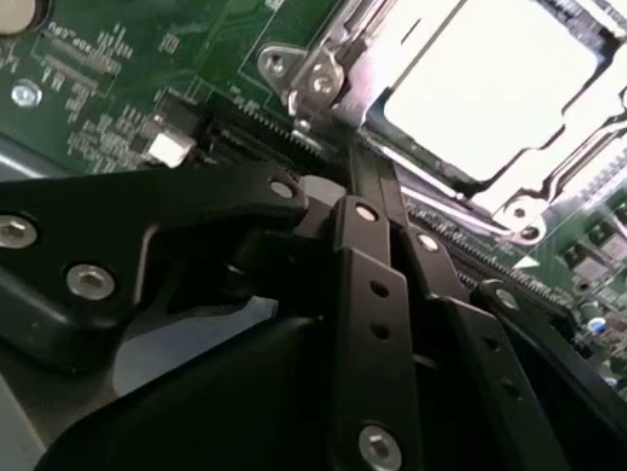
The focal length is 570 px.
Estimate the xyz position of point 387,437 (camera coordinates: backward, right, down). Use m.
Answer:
(-0.068, 0.009, 0.024)

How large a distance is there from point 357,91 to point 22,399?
0.346 feet

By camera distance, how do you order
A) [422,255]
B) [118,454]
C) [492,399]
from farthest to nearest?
[422,255] > [492,399] > [118,454]

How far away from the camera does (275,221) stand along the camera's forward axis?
0.359 feet

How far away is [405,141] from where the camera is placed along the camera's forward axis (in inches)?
6.04

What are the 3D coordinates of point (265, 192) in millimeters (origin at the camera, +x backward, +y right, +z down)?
(-110, -9, -8)

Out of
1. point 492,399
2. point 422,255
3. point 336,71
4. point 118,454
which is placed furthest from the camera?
point 336,71

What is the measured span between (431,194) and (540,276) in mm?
52

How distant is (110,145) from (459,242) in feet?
0.36

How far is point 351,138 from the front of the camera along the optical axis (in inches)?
6.06

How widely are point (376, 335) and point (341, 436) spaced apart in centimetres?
2.3

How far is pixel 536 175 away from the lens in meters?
0.16

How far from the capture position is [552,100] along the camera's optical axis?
14.4cm

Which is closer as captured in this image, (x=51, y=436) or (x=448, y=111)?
(x=51, y=436)

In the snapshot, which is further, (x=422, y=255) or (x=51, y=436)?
(x=422, y=255)

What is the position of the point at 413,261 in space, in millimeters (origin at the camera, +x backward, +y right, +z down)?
(-117, 21, 5)

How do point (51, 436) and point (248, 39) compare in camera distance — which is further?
point (248, 39)

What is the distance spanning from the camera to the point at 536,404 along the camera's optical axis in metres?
0.09

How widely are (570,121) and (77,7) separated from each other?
0.13m

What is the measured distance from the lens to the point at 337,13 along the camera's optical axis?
0.14 m

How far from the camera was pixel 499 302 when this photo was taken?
0.12 m

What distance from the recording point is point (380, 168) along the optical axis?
0.482ft
